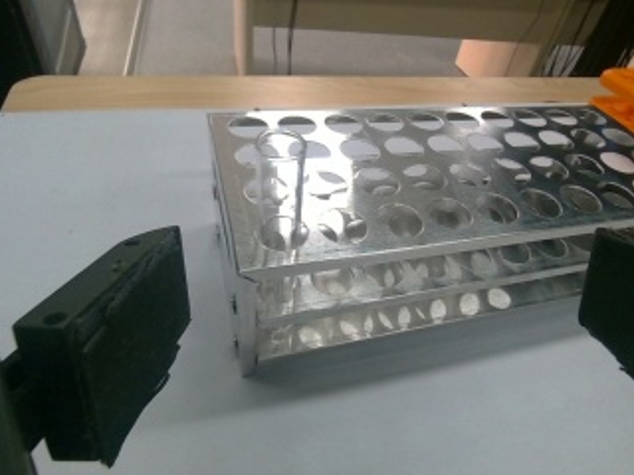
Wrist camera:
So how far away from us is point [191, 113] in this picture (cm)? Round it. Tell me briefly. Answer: The distance from the camera to point [191, 113] is 35 cm.
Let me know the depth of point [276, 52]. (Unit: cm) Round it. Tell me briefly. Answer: The depth at point [276, 52] is 152 cm.
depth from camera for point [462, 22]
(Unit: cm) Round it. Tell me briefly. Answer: Point [462, 22] sits 150 cm from the camera.
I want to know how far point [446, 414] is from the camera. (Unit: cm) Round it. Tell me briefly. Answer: Looking through the camera, point [446, 414] is about 19 cm away.
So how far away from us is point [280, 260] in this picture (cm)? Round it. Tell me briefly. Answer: Looking through the camera, point [280, 260] is about 15 cm away.
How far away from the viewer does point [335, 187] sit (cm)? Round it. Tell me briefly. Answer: The z-distance from the camera to point [335, 187] is 18 cm.
